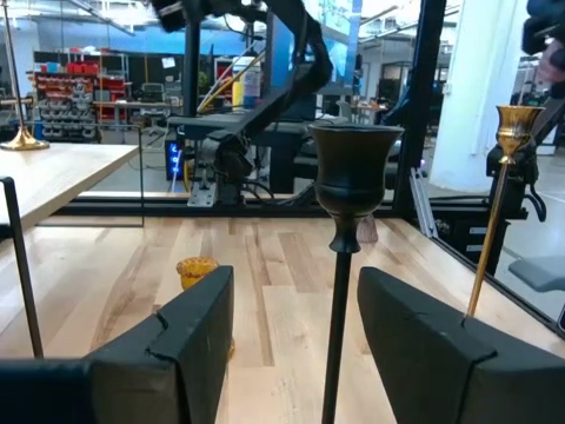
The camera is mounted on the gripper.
Let me know the depth of the point at 485,399.
(a) 5.6 centimetres
(b) 9.9 centimetres
a
depth of the point at 356,147
(a) 58.7 centimetres
(b) 12.9 centimetres
(c) 6.1 centimetres
(d) 27.5 centimetres
b
Quick one: depth of the point at 466,153?
(a) 1449.3 centimetres
(b) 313.2 centimetres
(c) 521.9 centimetres
(d) 869.7 centimetres
b
How far would I have to move to get from the point at 466,153 to the point at 45,293 in a straight line?
(a) 325.5 centimetres
(b) 157.7 centimetres
a
Now determine: the point at 45,293 or the point at 384,307, which is farther from the camera?
(a) the point at 384,307
(b) the point at 45,293
b
I want to know how far the point at 124,346 is from the camera.
(a) 6.0 centimetres
(b) 10.5 centimetres
a
